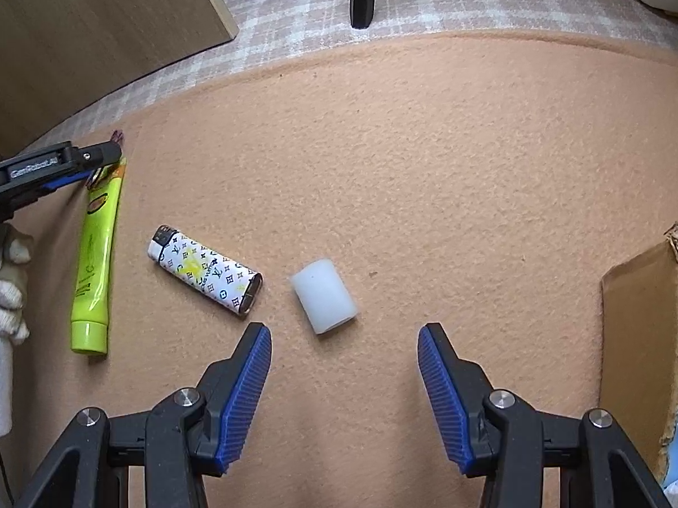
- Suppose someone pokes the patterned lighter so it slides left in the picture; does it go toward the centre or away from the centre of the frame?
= away from the centre
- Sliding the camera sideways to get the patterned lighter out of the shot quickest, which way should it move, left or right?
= right
